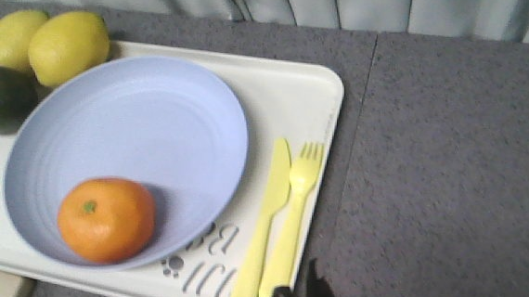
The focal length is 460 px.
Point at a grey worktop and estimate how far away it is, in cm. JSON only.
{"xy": [464, 186], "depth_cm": 39.9}
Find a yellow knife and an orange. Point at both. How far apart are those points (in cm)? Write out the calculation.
Yellow knife: pixel (262, 228), depth: about 39.4 cm
Orange: pixel (107, 220), depth: about 35.0 cm
Difference in the image plane: about 11.5 cm
Depth difference = 39.4 - 35.0 = 4.4 cm
Straight-line distance = sqrt(difference in the image plane^2 + depth difference^2) = sqrt(11.5^2 + 4.4^2) = 12.3 cm
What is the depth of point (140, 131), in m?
0.457
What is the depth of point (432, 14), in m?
0.447
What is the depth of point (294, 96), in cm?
45.2
